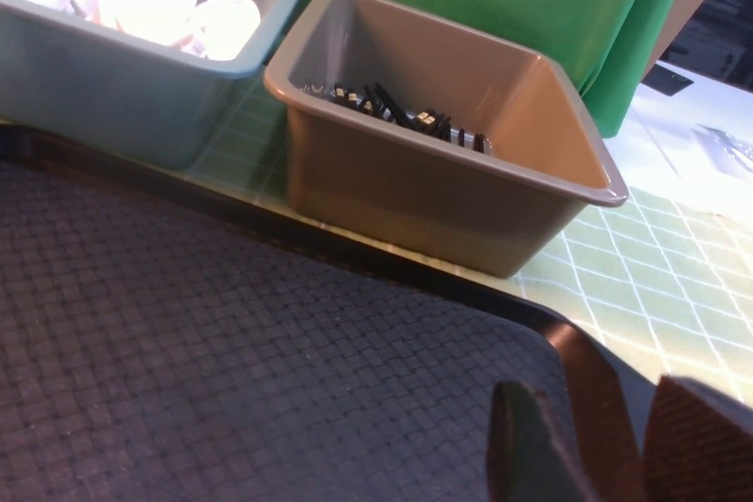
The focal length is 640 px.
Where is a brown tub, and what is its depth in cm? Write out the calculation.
Pixel: (463, 177)
Opposite edges: (263, 79), (625, 201)
Apparent size = √((625 - 263)² + (201 - 79)²) = 382 px
Physical size ≈ 20.6 cm
Depth = focal length · physical size / apparent size = 640 · 20.6 / 382 = 34.5 cm
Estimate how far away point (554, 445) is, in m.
0.082
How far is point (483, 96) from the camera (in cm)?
57.5
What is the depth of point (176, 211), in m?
0.368
